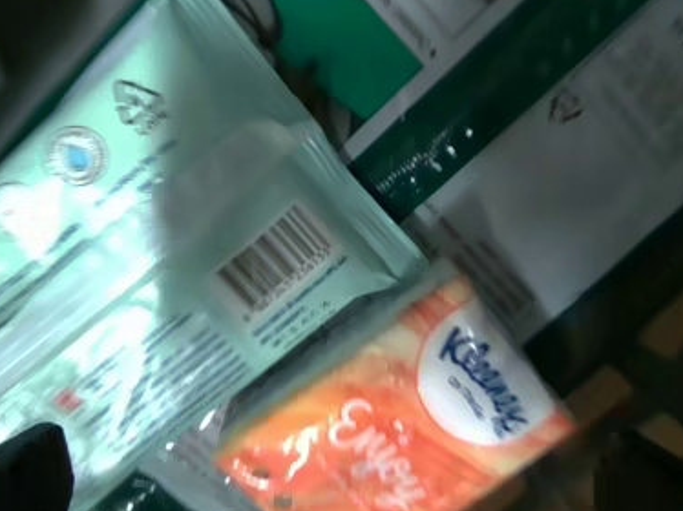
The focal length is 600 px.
To bring the pale green packet seen at (174,210) horizontally closer to the barcode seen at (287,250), is moving it rightward in the image the wrong way?

no

If x runs from the photo's left edge rightward, is the pale green packet seen at (174,210)'s x minus the barcode's x negative?

yes

